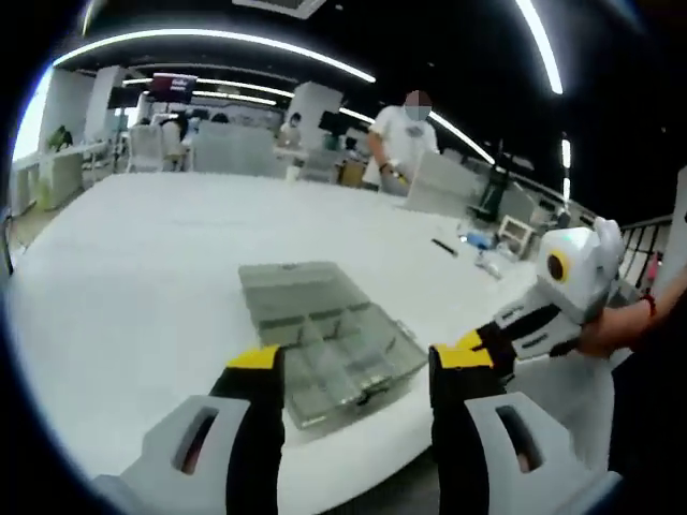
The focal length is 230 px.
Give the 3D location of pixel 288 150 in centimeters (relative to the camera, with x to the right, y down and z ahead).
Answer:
(-87.5, -132.2, 278.3)

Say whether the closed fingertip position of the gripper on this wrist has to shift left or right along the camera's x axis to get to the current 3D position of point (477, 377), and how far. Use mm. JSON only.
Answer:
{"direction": "right", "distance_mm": 51}

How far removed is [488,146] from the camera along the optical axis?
421.2cm

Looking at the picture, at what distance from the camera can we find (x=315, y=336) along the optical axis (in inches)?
8.95

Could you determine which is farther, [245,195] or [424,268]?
[245,195]

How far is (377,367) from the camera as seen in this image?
21.4cm

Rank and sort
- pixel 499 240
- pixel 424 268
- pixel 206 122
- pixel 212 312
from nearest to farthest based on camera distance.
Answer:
pixel 212 312 < pixel 424 268 < pixel 206 122 < pixel 499 240

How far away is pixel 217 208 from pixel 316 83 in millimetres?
5160

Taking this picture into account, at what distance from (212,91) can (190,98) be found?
2412mm

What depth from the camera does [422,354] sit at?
0.768ft

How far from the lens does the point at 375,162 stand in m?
1.614

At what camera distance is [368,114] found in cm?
452.1

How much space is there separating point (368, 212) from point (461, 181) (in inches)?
32.71

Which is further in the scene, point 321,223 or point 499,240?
point 499,240

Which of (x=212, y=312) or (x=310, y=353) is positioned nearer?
(x=310, y=353)

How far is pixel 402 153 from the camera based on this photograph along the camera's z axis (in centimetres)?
151.5

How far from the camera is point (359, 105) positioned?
453.3 centimetres

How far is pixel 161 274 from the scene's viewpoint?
273 mm

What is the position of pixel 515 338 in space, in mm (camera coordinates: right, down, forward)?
(145, 80, 153)

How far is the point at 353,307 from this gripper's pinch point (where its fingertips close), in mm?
172

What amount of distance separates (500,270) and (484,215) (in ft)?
3.941

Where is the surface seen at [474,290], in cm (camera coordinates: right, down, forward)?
(31.7, 10.8, 52.7)

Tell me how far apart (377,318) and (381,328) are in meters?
0.016

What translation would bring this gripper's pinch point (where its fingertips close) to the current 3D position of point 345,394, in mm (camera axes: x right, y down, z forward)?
(-5, 78, 47)

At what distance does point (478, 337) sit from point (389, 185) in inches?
60.44

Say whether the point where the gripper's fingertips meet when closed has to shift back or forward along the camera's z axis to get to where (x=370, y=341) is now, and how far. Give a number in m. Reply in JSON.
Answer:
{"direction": "forward", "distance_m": 0.109}

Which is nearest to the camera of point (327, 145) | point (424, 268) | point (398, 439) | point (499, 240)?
point (398, 439)
